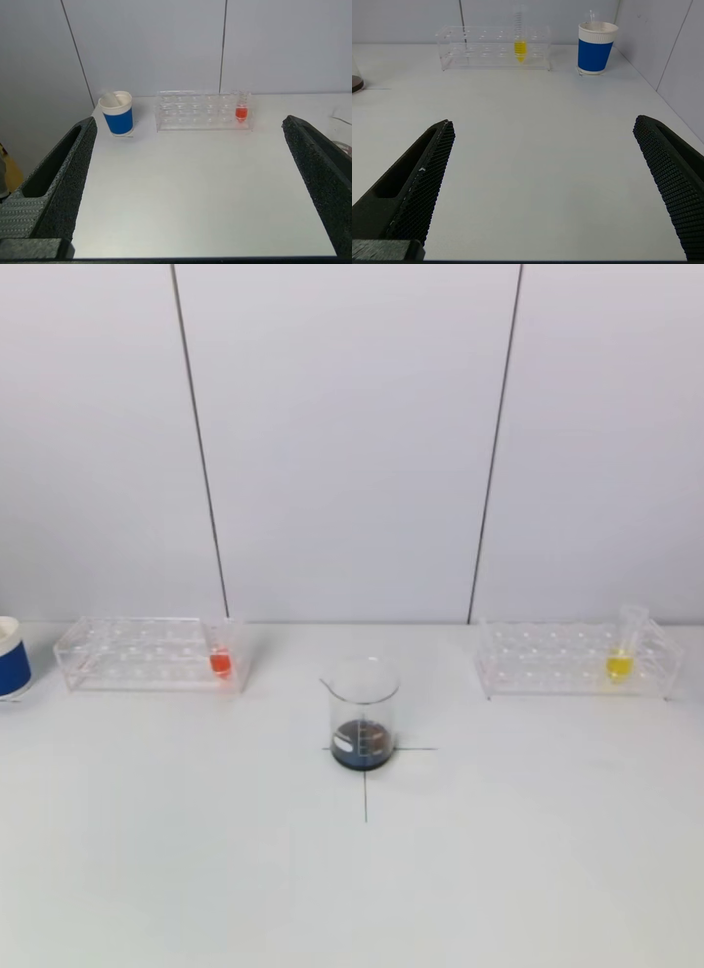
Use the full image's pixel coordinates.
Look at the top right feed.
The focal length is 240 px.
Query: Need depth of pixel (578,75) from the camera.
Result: The camera is 50.3 cm from pixel (578,75).
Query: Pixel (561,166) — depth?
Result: Roughly 29.5 cm.
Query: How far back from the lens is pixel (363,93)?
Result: Looks like 43.8 cm.
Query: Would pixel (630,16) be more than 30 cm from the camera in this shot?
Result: yes
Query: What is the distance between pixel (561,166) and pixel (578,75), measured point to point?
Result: Straight line: 27.0 cm.
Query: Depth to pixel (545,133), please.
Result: Depth: 34.6 cm.
